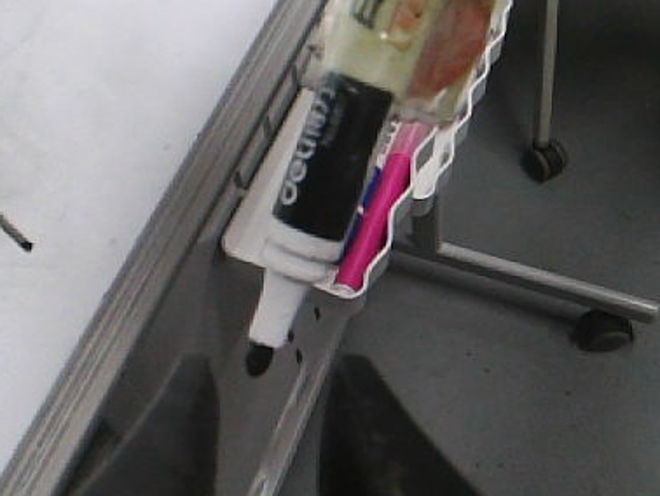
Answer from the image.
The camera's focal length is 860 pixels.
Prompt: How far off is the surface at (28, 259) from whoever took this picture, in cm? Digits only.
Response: 28.3

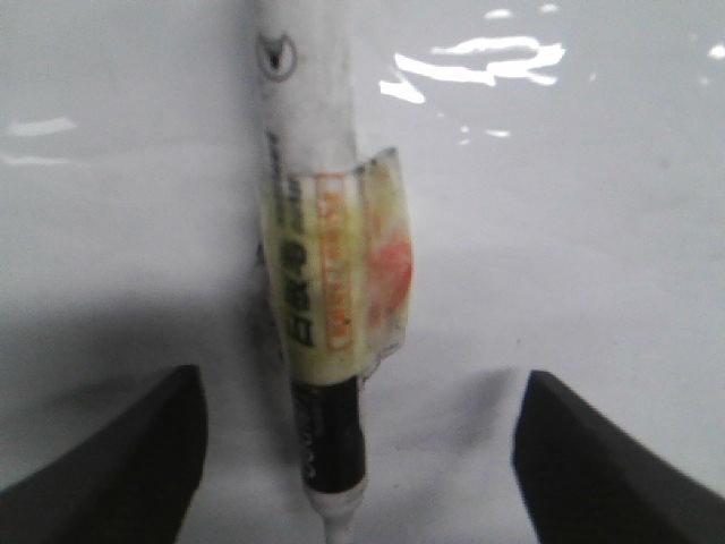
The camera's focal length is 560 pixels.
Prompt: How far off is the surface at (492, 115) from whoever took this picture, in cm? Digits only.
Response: 11.4

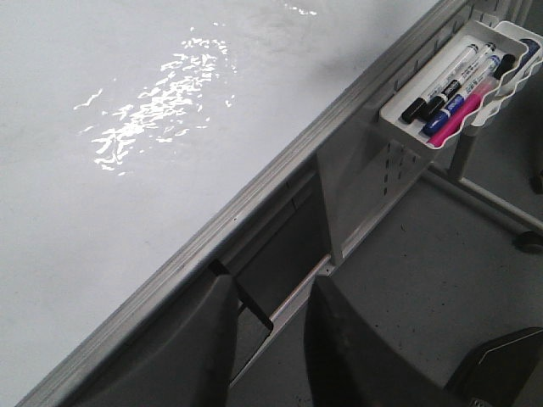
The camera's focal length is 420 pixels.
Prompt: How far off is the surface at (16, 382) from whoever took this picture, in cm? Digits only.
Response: 25.9

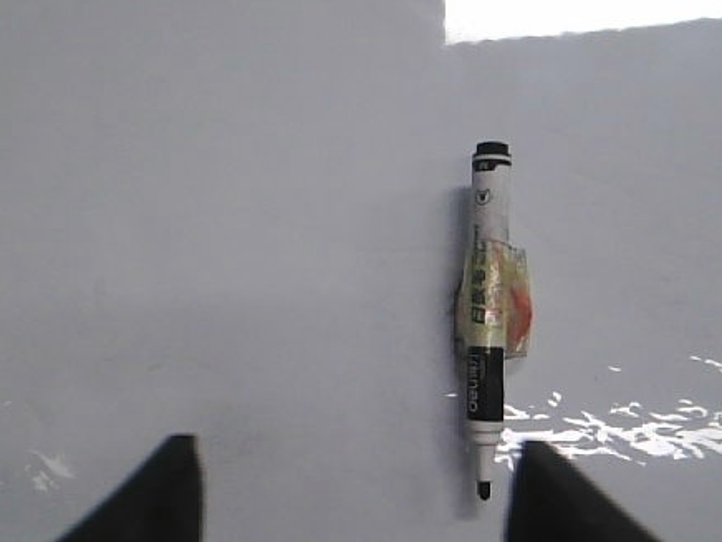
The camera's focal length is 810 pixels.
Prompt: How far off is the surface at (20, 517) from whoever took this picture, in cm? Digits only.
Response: 33.1

